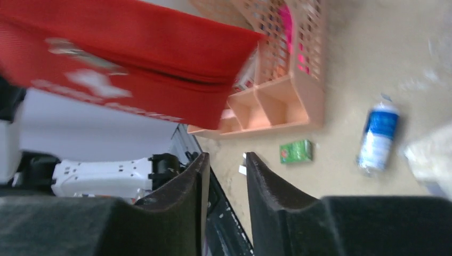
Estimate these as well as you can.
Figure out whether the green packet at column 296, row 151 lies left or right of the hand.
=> right
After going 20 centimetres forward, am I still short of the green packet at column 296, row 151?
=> No
